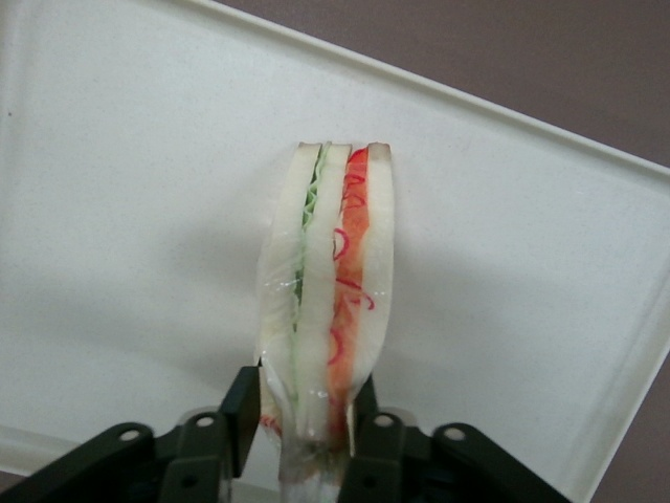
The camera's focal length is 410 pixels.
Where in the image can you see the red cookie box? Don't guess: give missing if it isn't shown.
missing

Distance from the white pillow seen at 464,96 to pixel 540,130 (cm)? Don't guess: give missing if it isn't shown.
missing

Tell me which of pixel 261,139 and the sandwich is more distant from the lens. Don't guess: give missing if it isn't shown.
pixel 261,139

For this image, determine the depth of the tray floor seen at 127,209. In cm, please. Don't guess: give missing if it isn't shown.
about 20.9cm

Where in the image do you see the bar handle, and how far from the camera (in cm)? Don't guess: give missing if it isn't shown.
missing

